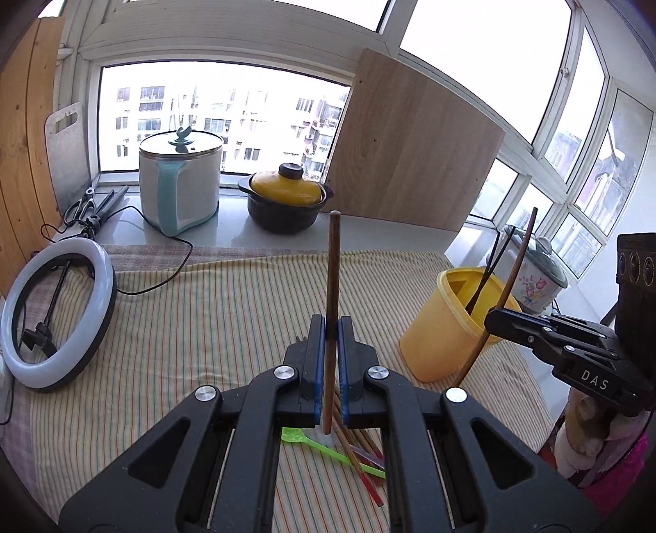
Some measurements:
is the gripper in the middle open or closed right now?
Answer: It's closed on a thin brown stick.
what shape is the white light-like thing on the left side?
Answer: a round ring
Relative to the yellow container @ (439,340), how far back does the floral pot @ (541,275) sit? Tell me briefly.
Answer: My estimate is 7.6 inches.
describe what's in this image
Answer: A black two-jaw gripper holds a brown stick over a striped cloth by a window, with a yellow container, pots, wooden boards, scattered sticks and a second robot arm around it.
